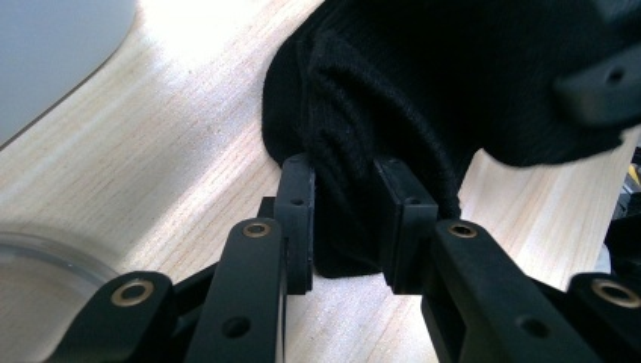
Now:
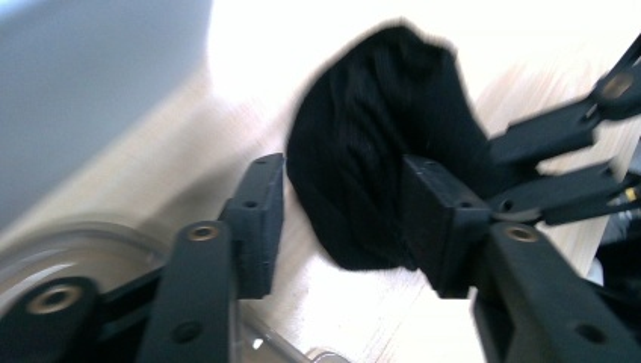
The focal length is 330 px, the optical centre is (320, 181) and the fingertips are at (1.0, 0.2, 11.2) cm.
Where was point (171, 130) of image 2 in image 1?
[97, 116]
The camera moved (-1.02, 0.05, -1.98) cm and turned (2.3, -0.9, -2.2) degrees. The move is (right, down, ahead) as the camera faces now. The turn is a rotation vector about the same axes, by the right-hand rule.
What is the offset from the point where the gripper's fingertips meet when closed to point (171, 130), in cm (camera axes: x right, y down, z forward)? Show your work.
In image 1: (97, 116)
Lens distortion: small
Without the rotation = (97, 116) rotated by (-2.3, 0.9, 2.2) degrees = (108, 122)
Disparity in x = 108 - 171 = -63 px
Pixels from centre = 108 - 320 = -212 px
Depth = (focal length × move right - pixels from centre × move ahead) / disparity = (330 × (-1.02) - (-212) × (-1.98)) / (-63) = (-336.6 - 419.76) / (-63) = -756.36 / (-63) = 12.0 cm
Right of the camera = (x - centre x) × depth / focal length = (171 - 320) × 12.0 / 330 = -5.4 cm
Down from the camera = (y - centre y) × depth / focal length = (130 - 181) × 12.0 / 330 = -1.9 cm
Offset = (right, down, depth) - fingertips = (-5.4, -1.9, 12.0) - (1.0, 0.2, 11.2) = (-6.4, -2.1, 0.8) cm
Between the fingers? no
